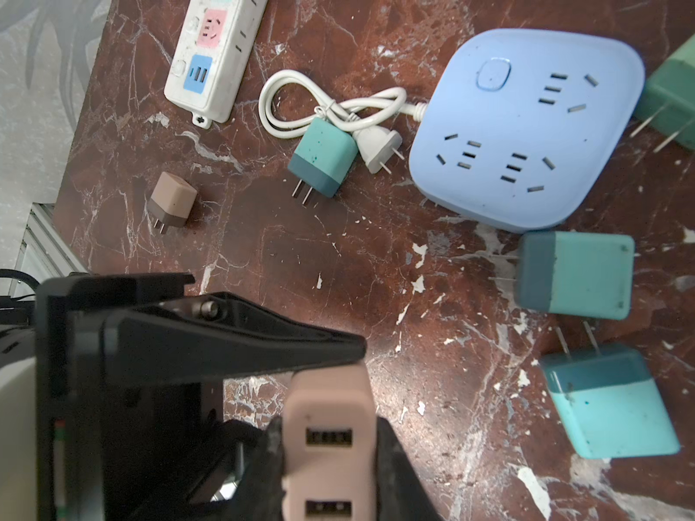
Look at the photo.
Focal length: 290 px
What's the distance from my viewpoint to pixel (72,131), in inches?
About 20.2 inches
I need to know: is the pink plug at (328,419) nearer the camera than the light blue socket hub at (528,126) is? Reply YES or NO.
YES
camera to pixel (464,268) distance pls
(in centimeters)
About 20.9 centimeters
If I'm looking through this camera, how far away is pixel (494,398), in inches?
About 7.8 inches
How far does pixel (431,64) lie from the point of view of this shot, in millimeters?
About 226 millimeters
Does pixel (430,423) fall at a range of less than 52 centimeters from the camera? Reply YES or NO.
YES
